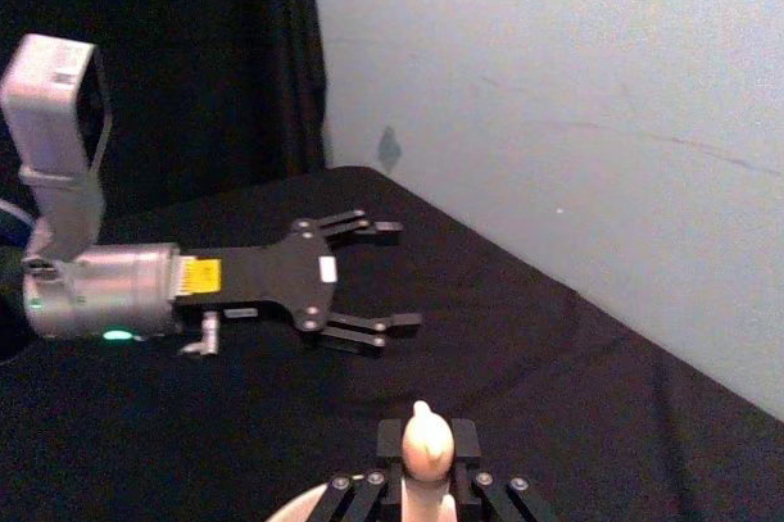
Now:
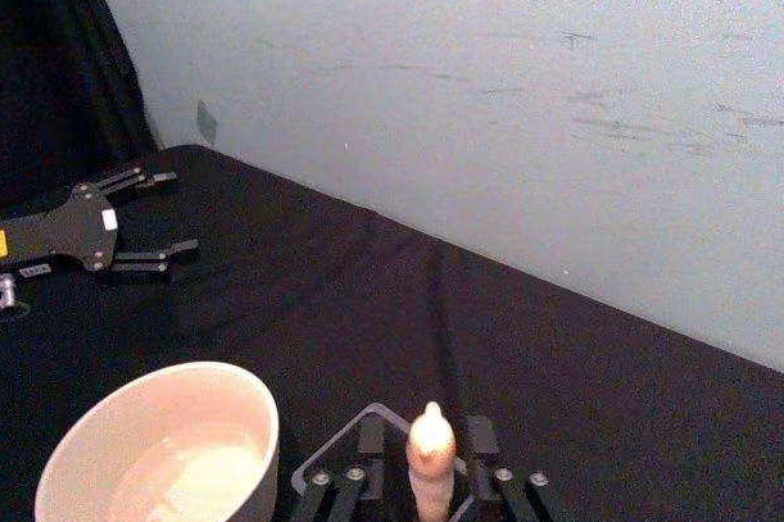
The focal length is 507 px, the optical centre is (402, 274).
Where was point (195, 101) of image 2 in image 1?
[383, 126]
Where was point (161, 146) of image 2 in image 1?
[330, 163]
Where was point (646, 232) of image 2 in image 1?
out of view
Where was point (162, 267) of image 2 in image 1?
[378, 341]
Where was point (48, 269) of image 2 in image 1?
[252, 314]
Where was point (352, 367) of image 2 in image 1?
[564, 504]
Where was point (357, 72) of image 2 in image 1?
[605, 135]
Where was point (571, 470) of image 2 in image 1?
out of view
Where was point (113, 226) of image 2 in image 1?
[331, 278]
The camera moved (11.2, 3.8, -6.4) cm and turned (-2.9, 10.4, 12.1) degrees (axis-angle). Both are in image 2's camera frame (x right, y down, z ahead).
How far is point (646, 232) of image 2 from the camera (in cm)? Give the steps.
Match in image 1: out of view, so can't triangulate
Estimated depth ≈ 39.6 cm
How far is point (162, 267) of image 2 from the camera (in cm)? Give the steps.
Match in image 1: (378, 341)
Lens distortion: small
Without the rotation = (378, 341) rotated by (2.9, -10.4, -12.1) degrees = (297, 330)
Disparity in x = 297 − 162 = 135 px
Pixels from centre = 297 − 402 = -105 px
Depth = (focal length × move right − pixels from centre × move ahead) ÷ disparity = (507 × 11.2 − (-105) × (-6.4)) ÷ 135 = (5678.4 − 672) ÷ 135 = 5006.4 ÷ 135 = 37.1 cm
